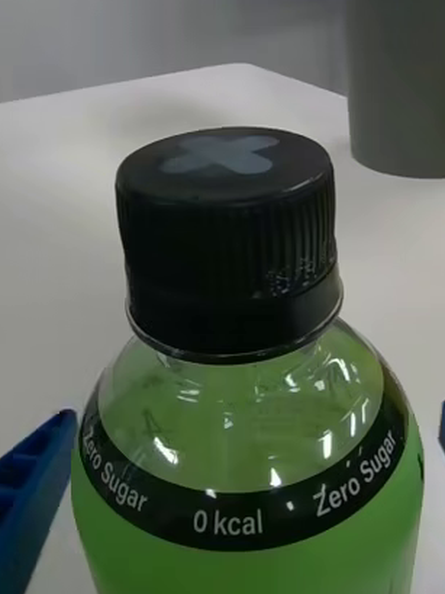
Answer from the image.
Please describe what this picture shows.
The picture shows a close view of a capped drink bottle on a pale table, with a grey object behind it and blue gripper parts at the edges.

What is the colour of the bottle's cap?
The bottle's cap is black.

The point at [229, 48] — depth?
The camera is 1941 mm from the point at [229, 48].

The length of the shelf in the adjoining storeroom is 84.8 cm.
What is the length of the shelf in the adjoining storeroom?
The shelf in the adjoining storeroom is 84.8 cm long.

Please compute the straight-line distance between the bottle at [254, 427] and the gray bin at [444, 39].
Straight line: 503 mm.

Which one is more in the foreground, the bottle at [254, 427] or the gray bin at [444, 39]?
The closer one is the bottle.

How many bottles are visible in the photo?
There is one bottle visible in the photo.

